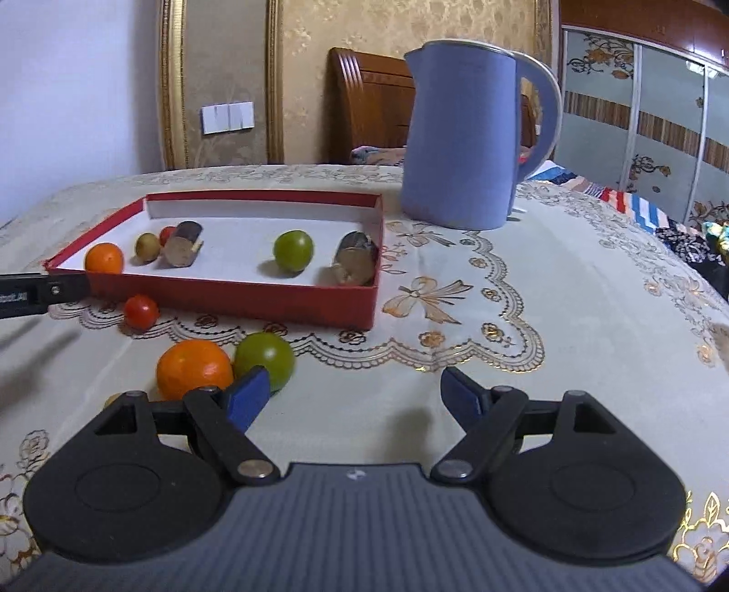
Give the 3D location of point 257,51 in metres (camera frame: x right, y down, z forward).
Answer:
(-0.320, -0.778, 0.885)

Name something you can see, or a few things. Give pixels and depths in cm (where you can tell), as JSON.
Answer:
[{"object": "small red fruit", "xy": [141, 311], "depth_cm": 21.0}, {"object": "red tray", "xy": [228, 292], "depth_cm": 21.9}, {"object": "green fruit", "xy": [265, 359]}, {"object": "tall blue kettle", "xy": [474, 132], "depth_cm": 34.7}]

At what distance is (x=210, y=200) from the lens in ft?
1.271

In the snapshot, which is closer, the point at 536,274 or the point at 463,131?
the point at 536,274

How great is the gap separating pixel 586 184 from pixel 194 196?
2.291 m

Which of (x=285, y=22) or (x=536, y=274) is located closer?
(x=536, y=274)

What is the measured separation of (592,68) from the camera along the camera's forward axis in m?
2.223

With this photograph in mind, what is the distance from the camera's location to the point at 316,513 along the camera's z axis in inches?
1.80

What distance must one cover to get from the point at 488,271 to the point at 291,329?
190 mm

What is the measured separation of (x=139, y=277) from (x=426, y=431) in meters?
0.223

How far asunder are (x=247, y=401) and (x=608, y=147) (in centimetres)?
375.6

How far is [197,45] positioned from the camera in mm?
756

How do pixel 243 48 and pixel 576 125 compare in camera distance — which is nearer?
pixel 243 48

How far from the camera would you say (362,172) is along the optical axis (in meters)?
0.606

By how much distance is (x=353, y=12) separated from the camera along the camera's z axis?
1.054 m

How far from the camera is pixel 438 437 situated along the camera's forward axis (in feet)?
0.514

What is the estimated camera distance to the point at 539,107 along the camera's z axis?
7.321 feet

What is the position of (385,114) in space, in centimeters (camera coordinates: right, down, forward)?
(12.6, -70.9, 125.3)
